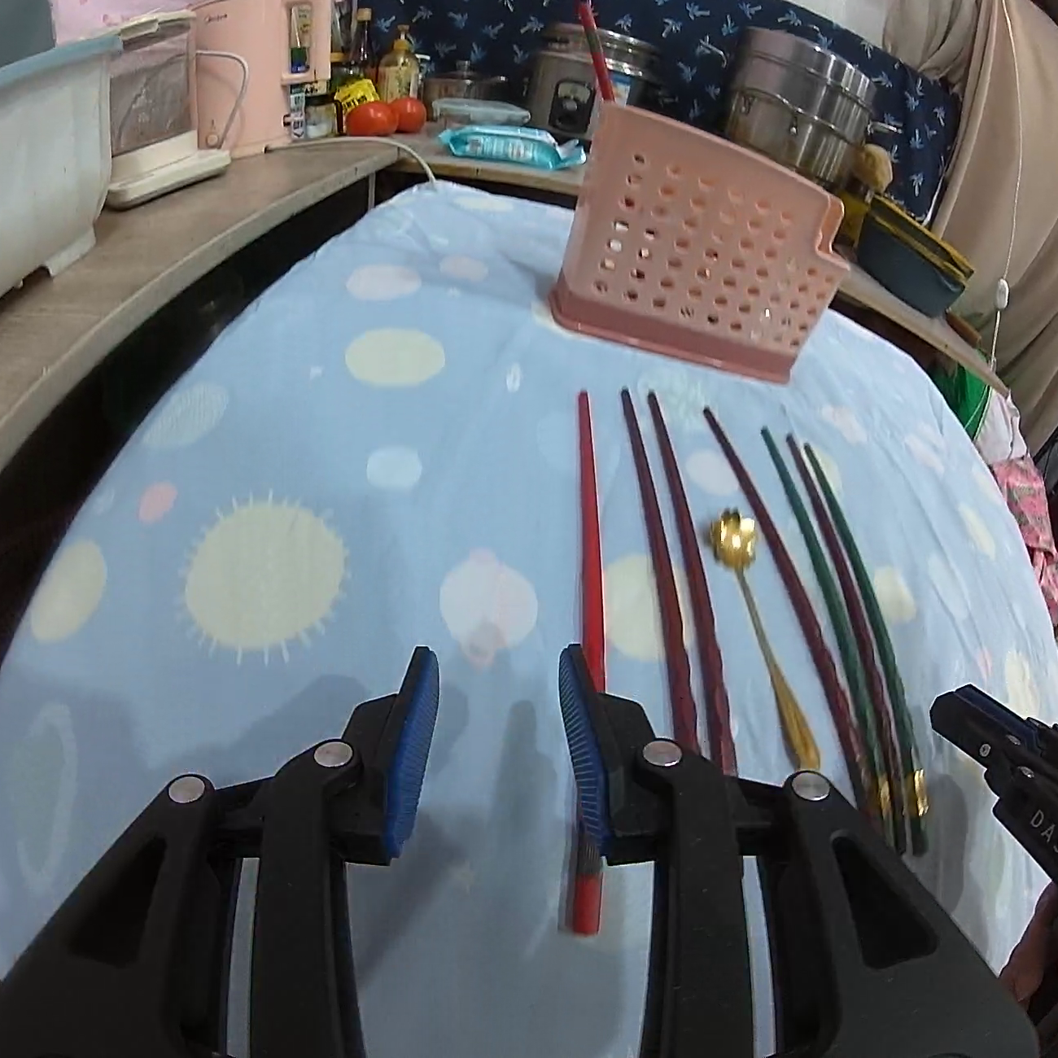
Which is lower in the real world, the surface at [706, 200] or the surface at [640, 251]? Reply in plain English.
It's the surface at [640, 251].
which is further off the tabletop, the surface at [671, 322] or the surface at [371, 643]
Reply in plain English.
The surface at [671, 322] is higher.
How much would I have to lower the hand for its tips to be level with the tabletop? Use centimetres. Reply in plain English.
I'd estimate 3.2 cm.
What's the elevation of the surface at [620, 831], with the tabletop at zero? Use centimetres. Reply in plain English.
It's 8.1 cm up.
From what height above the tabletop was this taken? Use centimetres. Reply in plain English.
The camera is at 15.7 cm.
